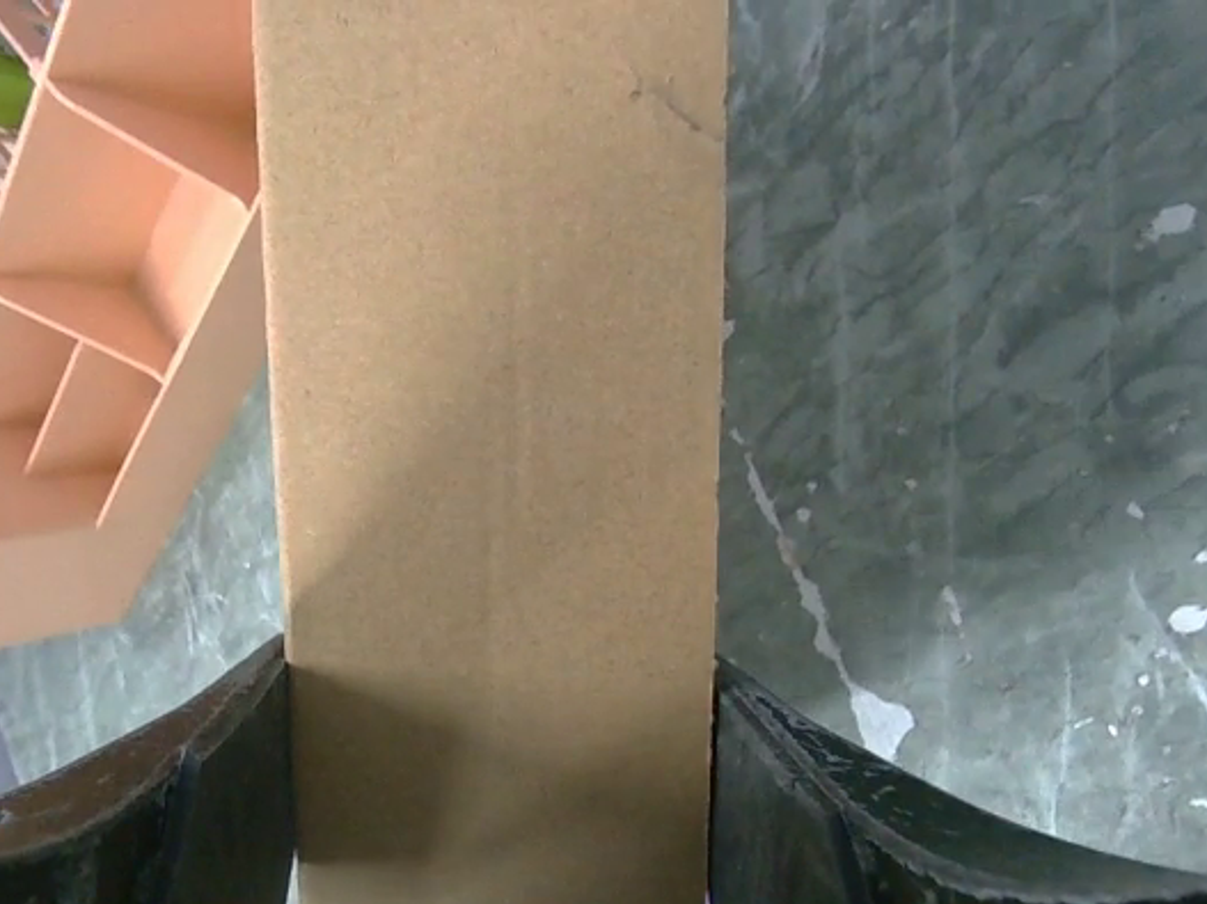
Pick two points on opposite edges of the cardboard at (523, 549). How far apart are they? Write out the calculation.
True span ~ 5.9 cm
Opposite edges: (282, 549), (713, 549)
Span in the image = 713 - 282 = 431 px
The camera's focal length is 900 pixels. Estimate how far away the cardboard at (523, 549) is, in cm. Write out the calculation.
Depth = focal length * true span / span in the image = 900 * 5.9 / 431 = 12.3 cm
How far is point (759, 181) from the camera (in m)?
0.256
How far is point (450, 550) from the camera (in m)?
0.122
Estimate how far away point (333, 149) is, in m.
0.114
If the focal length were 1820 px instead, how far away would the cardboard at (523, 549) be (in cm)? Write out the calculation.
Depth = focal length * true span / span in the image = 1820 * 5.9 / 431 = 24.9 cm
